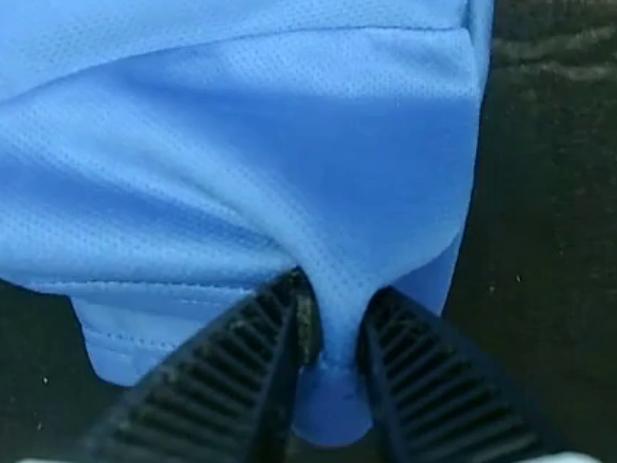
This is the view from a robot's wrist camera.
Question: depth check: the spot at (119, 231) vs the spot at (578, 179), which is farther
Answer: the spot at (578, 179)

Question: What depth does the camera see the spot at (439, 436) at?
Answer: around 3.6 in

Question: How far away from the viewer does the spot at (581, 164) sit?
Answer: around 7.6 in

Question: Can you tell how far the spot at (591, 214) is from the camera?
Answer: around 7.8 in

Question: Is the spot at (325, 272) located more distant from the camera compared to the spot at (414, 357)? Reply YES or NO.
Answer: YES

